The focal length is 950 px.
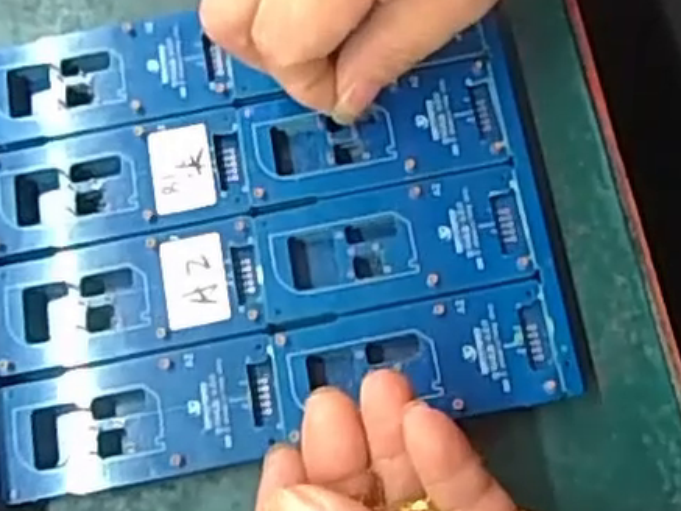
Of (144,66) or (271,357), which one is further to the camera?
(144,66)

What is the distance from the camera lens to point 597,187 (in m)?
0.33

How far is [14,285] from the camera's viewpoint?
333 millimetres

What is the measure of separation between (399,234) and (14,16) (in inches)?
7.00

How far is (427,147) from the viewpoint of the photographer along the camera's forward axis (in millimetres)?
328

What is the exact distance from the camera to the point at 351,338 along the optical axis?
31.4 centimetres

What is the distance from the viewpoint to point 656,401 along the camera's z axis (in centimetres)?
30.9

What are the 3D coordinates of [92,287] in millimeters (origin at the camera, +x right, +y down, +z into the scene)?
(-83, 11, 330)

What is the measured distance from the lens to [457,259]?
1.036 feet

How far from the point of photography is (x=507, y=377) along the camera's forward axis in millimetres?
303

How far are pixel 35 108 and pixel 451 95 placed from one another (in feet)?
0.49

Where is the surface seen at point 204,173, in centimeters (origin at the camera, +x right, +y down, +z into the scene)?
(-4.7, -2.8, 33.6)

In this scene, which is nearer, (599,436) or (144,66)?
(599,436)

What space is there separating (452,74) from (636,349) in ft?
0.38

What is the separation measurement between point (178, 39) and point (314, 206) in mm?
83

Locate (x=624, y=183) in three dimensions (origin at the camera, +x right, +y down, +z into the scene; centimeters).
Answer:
(10.1, -2.6, 33.1)

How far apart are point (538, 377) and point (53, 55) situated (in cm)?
20.9

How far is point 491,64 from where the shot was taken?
1.098 ft

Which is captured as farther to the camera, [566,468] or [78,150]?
[78,150]

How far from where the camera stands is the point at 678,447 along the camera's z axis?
305 mm

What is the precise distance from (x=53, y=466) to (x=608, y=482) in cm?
17.9
